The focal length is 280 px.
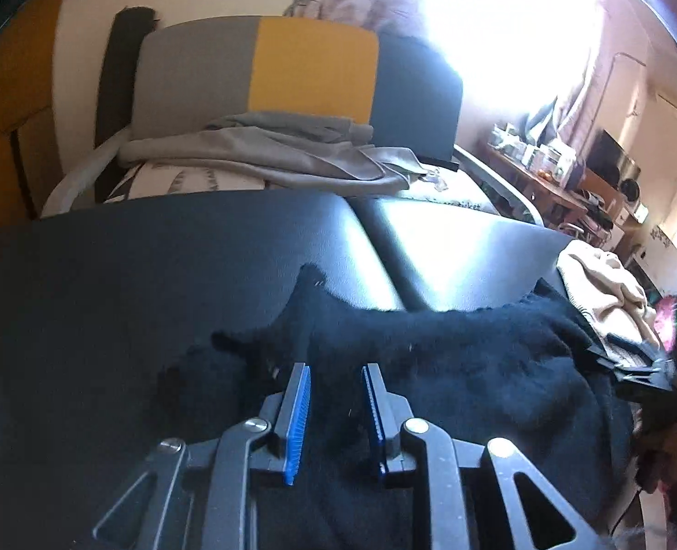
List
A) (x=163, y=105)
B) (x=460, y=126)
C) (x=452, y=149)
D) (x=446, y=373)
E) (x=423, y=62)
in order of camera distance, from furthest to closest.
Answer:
(x=460, y=126) → (x=452, y=149) → (x=423, y=62) → (x=163, y=105) → (x=446, y=373)

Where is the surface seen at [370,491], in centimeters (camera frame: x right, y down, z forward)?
(1.8, 12.0, 12.3)

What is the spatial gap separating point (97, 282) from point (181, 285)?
9.9cm

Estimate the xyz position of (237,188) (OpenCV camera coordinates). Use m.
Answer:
(-0.213, -0.187, 0.556)

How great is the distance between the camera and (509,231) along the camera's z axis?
0.461 m

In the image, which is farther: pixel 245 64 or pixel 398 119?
pixel 398 119

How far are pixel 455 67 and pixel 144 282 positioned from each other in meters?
1.143

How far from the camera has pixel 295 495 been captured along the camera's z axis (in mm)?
116

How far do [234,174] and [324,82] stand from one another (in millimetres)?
428

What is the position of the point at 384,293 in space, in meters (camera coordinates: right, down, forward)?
(0.044, 0.017, 0.266)

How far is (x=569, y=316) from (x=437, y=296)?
0.534 feet

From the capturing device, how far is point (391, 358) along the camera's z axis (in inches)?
7.02

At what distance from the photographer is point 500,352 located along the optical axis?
19.5 cm

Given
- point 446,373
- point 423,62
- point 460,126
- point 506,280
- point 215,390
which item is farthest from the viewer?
point 460,126

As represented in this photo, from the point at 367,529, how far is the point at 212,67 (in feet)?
3.178

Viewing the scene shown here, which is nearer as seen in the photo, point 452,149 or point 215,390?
point 215,390

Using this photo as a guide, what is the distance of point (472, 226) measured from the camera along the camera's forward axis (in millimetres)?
426

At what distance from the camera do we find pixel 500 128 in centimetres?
121.7

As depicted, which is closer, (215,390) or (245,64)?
(215,390)

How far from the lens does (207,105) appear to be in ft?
2.126

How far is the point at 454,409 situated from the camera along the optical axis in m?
0.158

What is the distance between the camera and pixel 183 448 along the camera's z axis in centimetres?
6.0

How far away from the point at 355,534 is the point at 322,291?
0.554 ft
